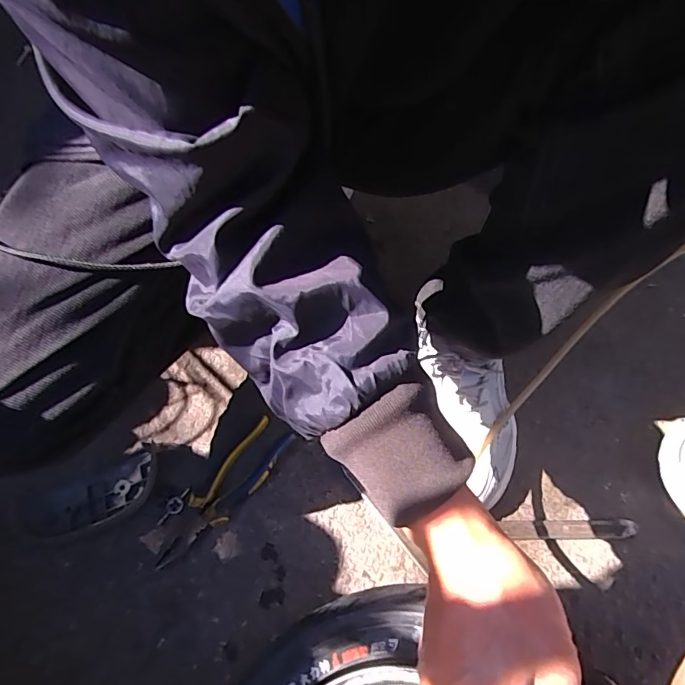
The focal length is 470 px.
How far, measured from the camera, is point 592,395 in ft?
1.89

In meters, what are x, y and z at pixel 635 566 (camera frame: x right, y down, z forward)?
(0.292, 0.223, 0.466)

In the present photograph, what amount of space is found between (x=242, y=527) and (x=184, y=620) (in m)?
0.10

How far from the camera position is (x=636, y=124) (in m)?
0.21

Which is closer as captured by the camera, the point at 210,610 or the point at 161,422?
the point at 210,610

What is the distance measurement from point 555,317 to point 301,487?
0.33 metres

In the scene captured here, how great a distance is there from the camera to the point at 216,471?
1.740ft

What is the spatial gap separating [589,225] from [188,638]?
1.623 feet

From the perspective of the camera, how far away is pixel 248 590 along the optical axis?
0.47m

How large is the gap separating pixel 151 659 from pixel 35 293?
0.35 m

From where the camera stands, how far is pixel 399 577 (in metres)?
0.47

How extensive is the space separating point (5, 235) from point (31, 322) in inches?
2.92

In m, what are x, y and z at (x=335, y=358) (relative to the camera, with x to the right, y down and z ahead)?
(-0.004, 0.009, 0.257)

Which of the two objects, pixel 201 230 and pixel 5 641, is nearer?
pixel 201 230

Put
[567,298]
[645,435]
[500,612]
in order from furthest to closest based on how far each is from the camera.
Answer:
[645,435], [567,298], [500,612]

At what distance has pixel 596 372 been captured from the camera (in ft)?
1.94

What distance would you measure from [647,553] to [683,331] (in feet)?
1.01

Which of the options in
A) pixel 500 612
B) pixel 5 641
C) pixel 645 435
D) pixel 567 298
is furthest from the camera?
pixel 645 435

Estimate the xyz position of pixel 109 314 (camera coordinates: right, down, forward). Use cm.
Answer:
(-17.7, -2.1, 35.4)

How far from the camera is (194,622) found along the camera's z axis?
46.0cm

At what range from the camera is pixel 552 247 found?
0.981 feet

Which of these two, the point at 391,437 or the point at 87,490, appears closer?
the point at 391,437

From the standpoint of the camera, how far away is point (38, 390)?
338 mm
